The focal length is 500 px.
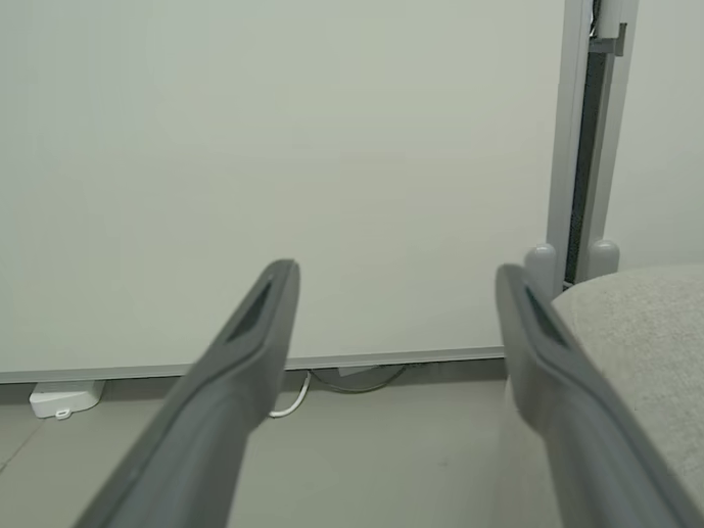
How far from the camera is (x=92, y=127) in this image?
59.8 centimetres

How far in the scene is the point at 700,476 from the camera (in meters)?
0.20

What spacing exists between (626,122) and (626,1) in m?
0.13

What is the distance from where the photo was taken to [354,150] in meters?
0.59

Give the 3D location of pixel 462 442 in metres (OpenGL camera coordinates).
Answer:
(0.149, -0.243, -0.673)

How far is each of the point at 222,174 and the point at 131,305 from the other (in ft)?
0.80

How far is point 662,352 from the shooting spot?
0.27m

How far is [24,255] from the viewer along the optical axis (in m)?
0.69

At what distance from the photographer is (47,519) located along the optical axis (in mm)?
646

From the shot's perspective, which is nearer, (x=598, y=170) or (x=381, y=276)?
(x=598, y=170)

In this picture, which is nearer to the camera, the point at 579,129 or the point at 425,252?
the point at 579,129

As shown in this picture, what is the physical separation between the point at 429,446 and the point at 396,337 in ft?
0.50

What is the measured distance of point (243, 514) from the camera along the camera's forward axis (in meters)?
0.62

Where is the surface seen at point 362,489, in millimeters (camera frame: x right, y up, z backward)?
(12, -281, -628)

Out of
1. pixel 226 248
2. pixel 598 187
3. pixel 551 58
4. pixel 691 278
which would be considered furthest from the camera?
pixel 226 248

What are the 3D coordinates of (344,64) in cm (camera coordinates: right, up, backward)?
(-0.8, 21.7, -54.4)

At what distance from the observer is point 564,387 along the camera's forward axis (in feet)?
0.24

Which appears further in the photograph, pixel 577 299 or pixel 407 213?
pixel 407 213

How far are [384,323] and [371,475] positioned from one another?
0.20 m

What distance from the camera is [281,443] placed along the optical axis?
709mm

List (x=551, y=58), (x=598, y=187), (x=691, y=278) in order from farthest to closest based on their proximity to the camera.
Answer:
1. (x=598, y=187)
2. (x=551, y=58)
3. (x=691, y=278)

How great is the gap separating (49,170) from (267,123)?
0.27 meters

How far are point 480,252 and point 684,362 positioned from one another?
15.30 inches
